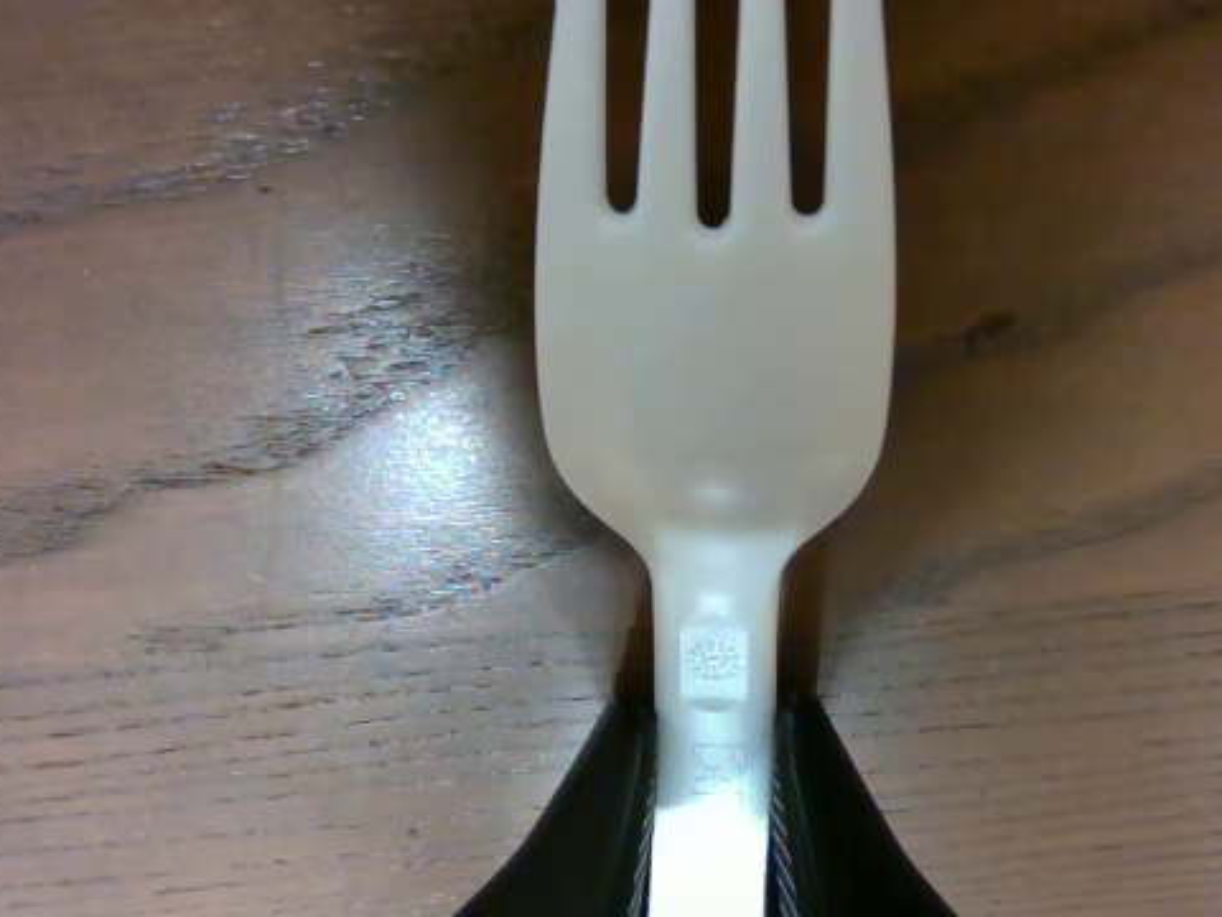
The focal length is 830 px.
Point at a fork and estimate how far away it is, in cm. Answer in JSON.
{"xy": [711, 329], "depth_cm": 6.1}
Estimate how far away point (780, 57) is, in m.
0.056
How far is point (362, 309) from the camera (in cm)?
6.7
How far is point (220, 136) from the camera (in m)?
0.060
